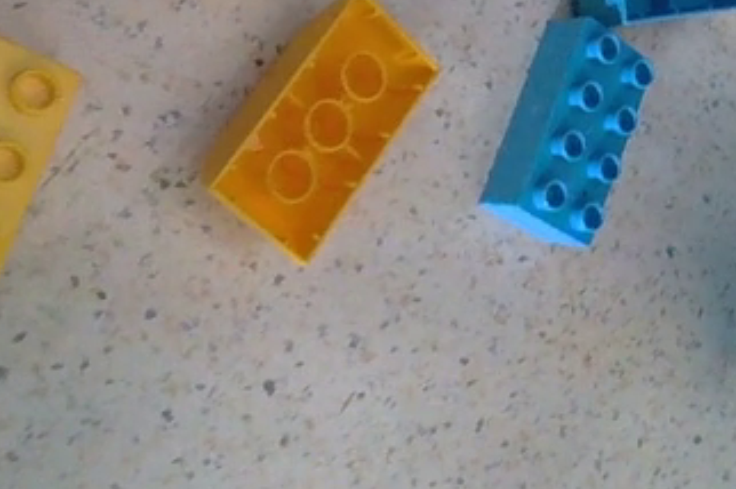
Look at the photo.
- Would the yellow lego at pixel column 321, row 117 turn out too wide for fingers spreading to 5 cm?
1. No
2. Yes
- 1
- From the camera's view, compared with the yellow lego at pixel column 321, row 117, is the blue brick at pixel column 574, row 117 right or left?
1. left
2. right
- 2
